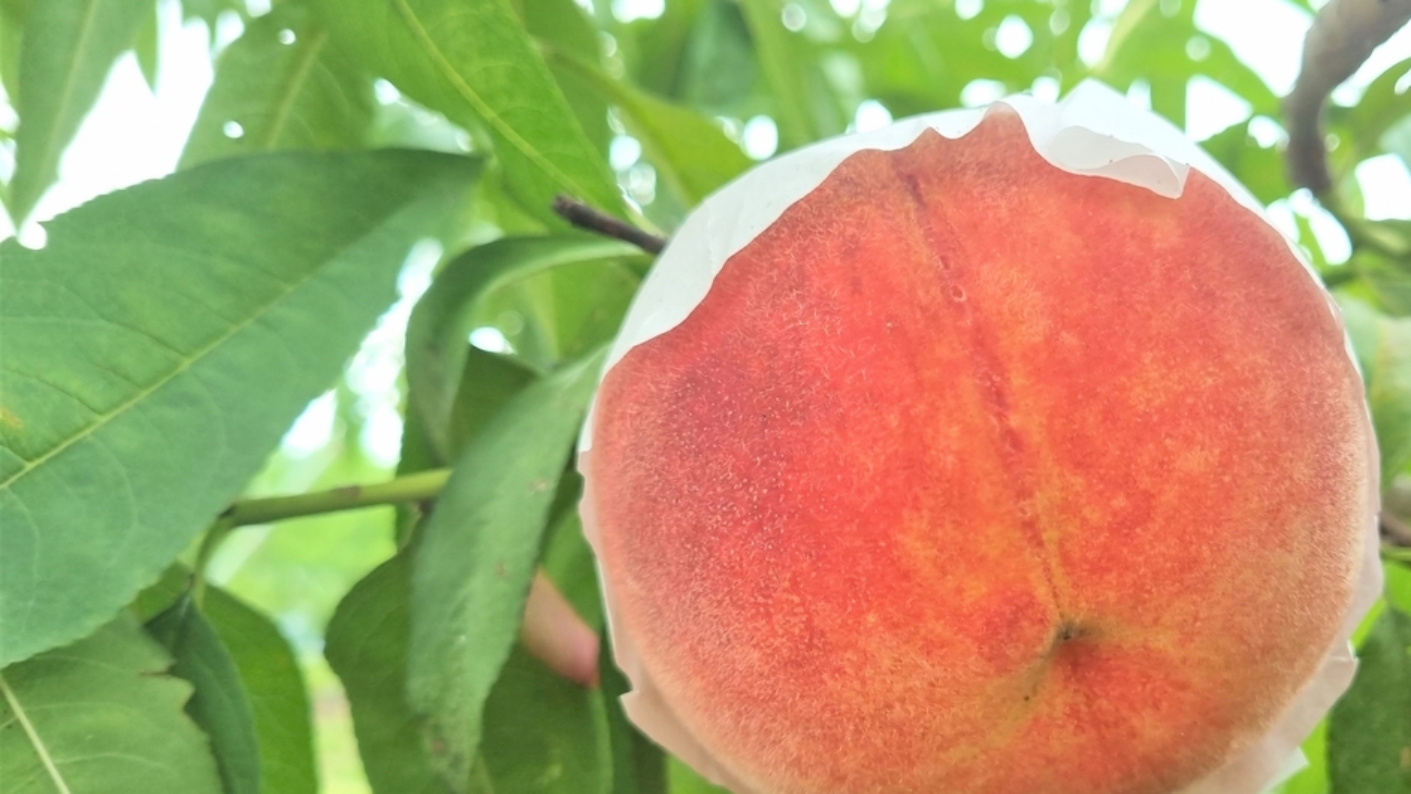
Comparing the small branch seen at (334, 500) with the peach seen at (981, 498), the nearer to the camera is the peach.
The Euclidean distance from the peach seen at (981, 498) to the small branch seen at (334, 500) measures 9.1 cm.
